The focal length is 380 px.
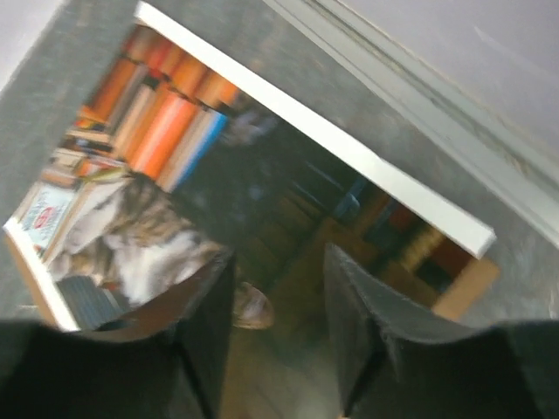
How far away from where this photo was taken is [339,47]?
0.28 m

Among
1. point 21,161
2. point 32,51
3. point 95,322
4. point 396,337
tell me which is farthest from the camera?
point 32,51

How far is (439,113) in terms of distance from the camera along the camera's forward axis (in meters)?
0.23

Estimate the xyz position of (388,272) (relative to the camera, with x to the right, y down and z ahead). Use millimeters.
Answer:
(66, 39, 229)

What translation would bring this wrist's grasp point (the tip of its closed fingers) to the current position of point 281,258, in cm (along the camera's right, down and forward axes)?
(0.1, 1.7, 11.6)

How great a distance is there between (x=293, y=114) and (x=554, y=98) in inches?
6.45

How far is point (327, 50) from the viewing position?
0.928ft

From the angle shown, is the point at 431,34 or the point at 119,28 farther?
the point at 119,28

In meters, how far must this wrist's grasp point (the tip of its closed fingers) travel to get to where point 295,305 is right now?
0.12

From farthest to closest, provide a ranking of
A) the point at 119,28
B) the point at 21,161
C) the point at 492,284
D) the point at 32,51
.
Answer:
the point at 32,51, the point at 21,161, the point at 119,28, the point at 492,284

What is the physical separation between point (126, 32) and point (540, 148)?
1.325 ft

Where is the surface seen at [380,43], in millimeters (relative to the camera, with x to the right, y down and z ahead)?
(71, -117, 264)

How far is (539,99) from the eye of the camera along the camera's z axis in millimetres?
180

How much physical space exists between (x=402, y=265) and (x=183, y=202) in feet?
0.60

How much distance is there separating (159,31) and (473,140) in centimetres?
31.7

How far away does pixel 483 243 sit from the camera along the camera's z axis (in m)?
0.21

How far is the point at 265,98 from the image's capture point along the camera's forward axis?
300mm

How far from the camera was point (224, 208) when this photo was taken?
11.73 inches

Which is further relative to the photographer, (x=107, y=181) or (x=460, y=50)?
(x=107, y=181)

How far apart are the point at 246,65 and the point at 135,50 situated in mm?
152

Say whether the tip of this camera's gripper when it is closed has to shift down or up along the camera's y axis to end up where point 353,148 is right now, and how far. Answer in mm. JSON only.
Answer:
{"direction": "up", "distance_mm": 59}

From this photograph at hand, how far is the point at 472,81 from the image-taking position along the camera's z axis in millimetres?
217

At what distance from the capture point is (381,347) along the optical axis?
0.199 ft

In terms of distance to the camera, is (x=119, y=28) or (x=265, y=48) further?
(x=119, y=28)

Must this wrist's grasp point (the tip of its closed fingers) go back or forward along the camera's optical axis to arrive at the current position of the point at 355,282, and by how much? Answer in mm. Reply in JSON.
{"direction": "back", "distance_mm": 48}

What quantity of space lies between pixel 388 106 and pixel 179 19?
9.46 inches

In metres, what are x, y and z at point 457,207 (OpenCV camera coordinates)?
(0.104, -0.001, 0.218)
